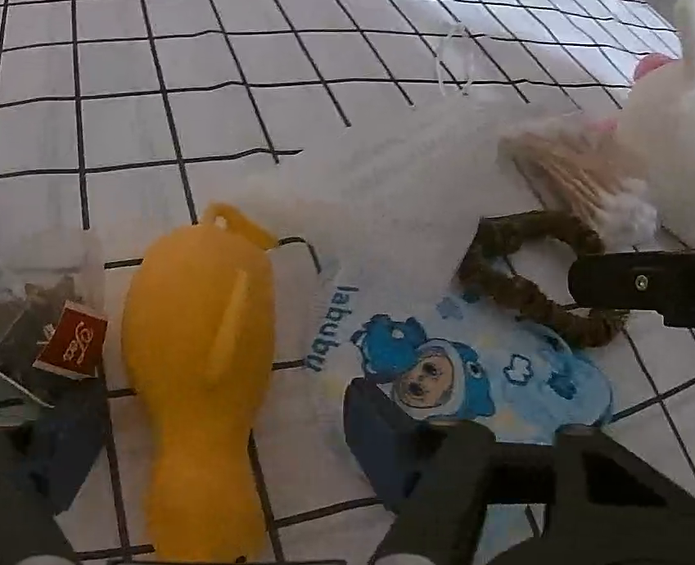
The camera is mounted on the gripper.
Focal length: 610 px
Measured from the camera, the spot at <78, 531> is 139 mm away.
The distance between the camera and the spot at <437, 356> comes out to 190 mm.
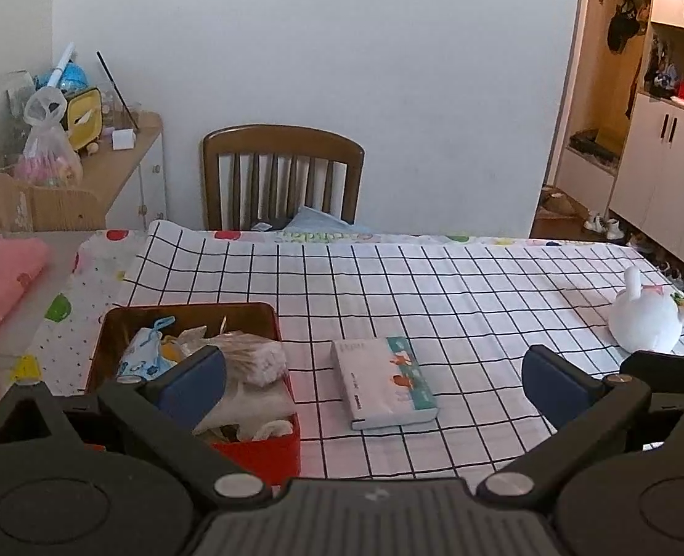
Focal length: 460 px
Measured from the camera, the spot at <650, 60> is 2133 mm away.
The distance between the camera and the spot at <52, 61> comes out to 1041 mm.
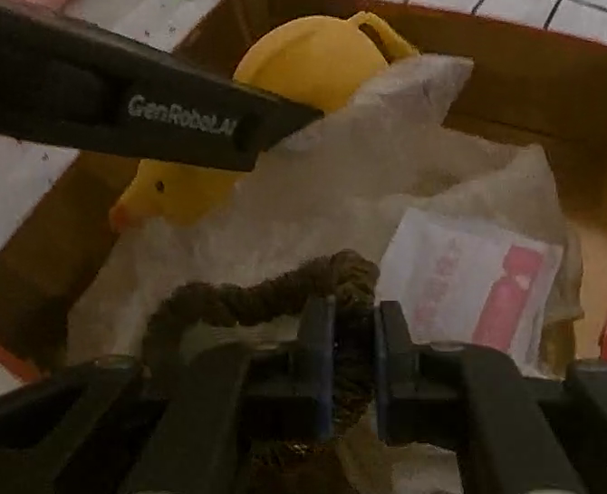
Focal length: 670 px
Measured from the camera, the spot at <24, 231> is 221 mm away.
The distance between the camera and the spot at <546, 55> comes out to 231 mm.
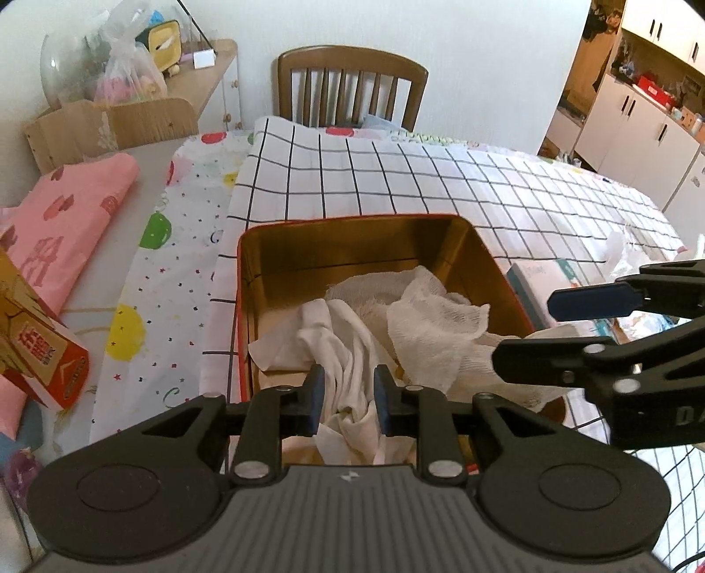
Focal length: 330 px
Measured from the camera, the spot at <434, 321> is 205 mm away.
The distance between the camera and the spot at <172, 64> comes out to 591 mm.
